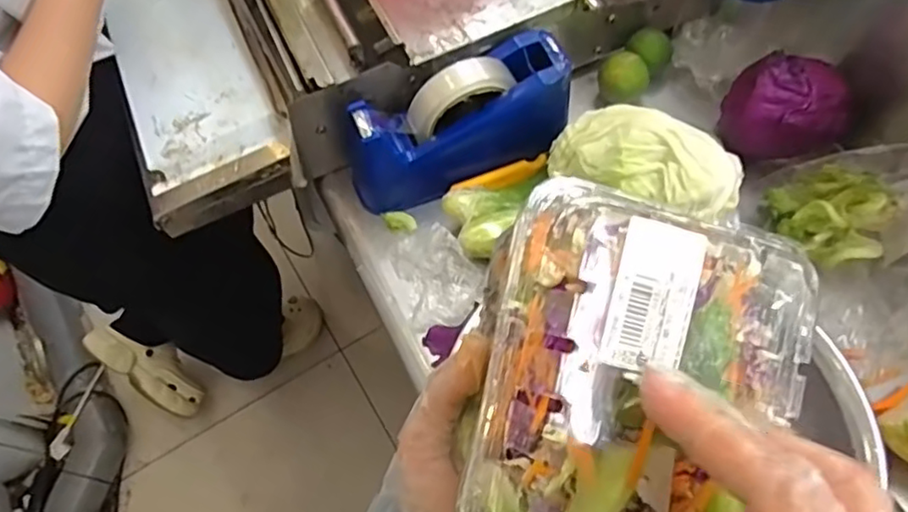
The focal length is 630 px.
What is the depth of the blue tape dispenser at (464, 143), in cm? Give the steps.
Edge pixels: (351, 169), (570, 76)
True size ≈ 21.8 cm
Size in the image = √((570 - 351)² + (169 - 76)²) = 238 px
Depth = focal length · true size / size in the image = 630 · 21.8 / 238 = 57.7 cm
